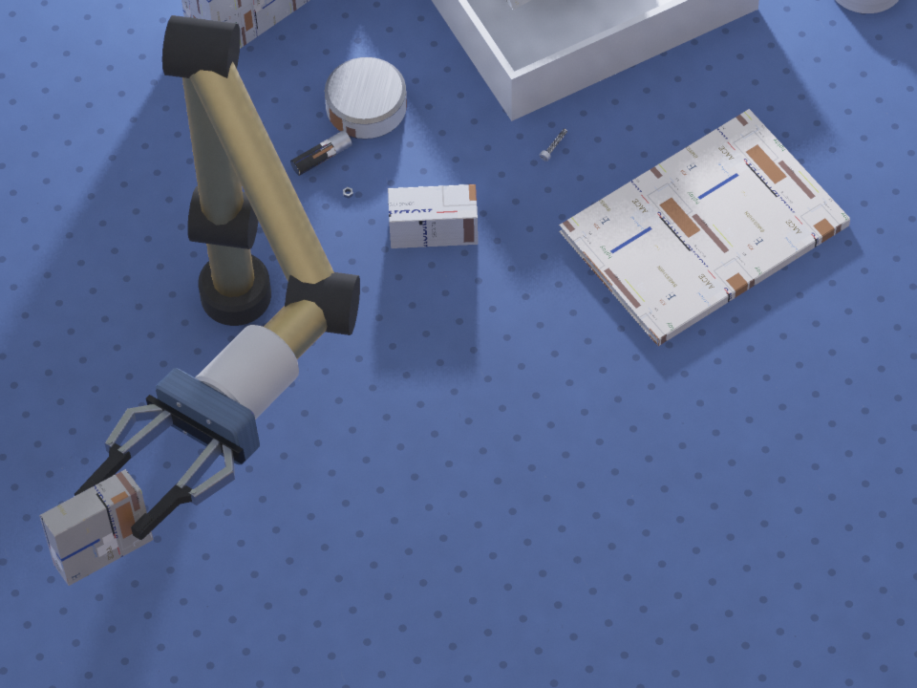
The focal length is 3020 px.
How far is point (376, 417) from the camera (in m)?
2.985
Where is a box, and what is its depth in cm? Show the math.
Pixel: (433, 216)
Endpoints: (389, 218), (476, 214)
Apparent size = sqrt((476 - 389)^2 + (218 - 214)^2) = 87 px
Physical size: about 8.8 cm
Distance = focal length * physical size / apparent size = 3020 * 8.8 / 87 = 305.5 cm
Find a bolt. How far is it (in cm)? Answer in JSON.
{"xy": [552, 146], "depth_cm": 313.3}
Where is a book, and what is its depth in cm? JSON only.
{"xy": [704, 226], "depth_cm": 307.4}
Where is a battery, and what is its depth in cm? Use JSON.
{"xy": [321, 153], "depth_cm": 312.4}
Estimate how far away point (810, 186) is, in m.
3.096
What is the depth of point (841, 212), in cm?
308.0
